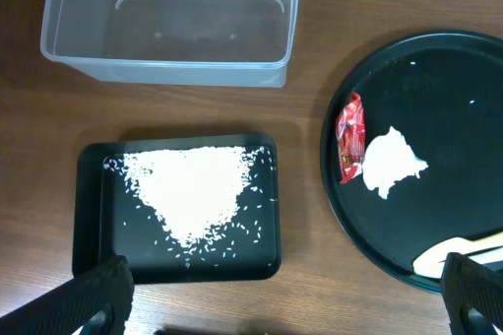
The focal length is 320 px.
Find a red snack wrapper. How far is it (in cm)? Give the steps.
Pixel: (350, 121)
Opposite edges: (350, 101), (350, 179)
Size in the image = 179 - 101 = 78 px
True size ≈ 10.1 cm
Depth = focal length × true size / size in the image = 320 × 10.1 / 78 = 41.4 cm
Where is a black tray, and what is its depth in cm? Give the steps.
Pixel: (114, 230)
Opposite edges: (75, 214), (277, 205)
Size in the image = √((277 - 75)² + (214 - 205)²) = 202 px
True size ≈ 26.7 cm
Depth = focal length × true size / size in the image = 320 × 26.7 / 202 = 42.3 cm
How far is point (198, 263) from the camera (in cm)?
43.2
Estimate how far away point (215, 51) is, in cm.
48.4
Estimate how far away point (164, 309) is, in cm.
42.6
